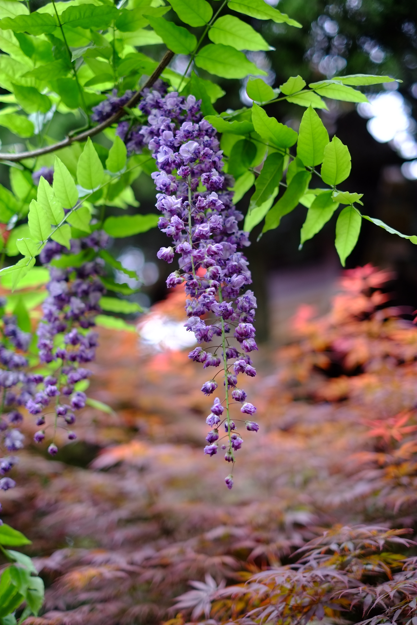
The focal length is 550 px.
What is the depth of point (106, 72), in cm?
45.0
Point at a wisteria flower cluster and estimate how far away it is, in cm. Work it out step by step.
Pixel: (205, 252)
Opposite edges: (174, 93), (230, 487)
Span in the image = √((230 − 174)² + (487 − 93)²) = 398 px
Actual span ≈ 28.0 cm
Depth = focal length × actual span / span in the image = 550 × 28.0 / 398 = 38.7 cm
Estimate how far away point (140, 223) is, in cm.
50.4
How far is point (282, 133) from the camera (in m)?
0.40
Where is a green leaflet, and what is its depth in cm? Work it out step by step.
Pixel: (226, 62)
Opposite edges: (197, 54), (266, 72)
Span in the image = √((266 − 197)² + (72 − 54)²) = 71 px
Actual span ≈ 5.7 cm
Depth = focal length × actual span / span in the image = 550 × 5.7 / 71 = 44.2 cm
